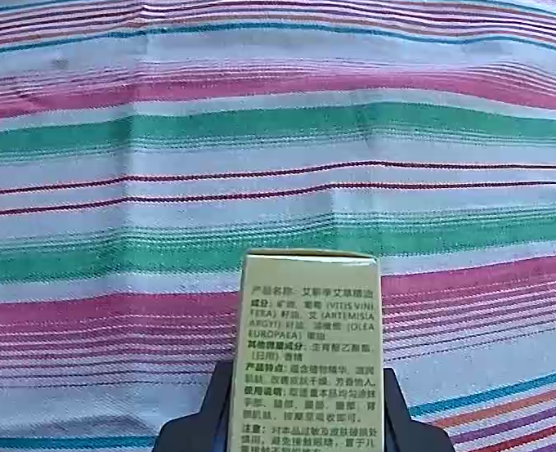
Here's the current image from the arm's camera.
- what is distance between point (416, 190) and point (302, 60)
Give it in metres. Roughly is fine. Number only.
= 0.07
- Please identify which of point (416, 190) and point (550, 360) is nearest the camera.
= point (550, 360)
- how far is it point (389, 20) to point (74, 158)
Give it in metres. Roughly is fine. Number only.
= 0.14
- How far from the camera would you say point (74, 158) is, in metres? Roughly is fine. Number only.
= 0.15
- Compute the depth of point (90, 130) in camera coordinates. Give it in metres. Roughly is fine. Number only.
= 0.16
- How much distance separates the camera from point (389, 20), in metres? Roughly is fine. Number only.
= 0.20
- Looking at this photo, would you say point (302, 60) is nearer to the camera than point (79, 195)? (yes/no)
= No.
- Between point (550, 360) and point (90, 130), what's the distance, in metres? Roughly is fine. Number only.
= 0.16
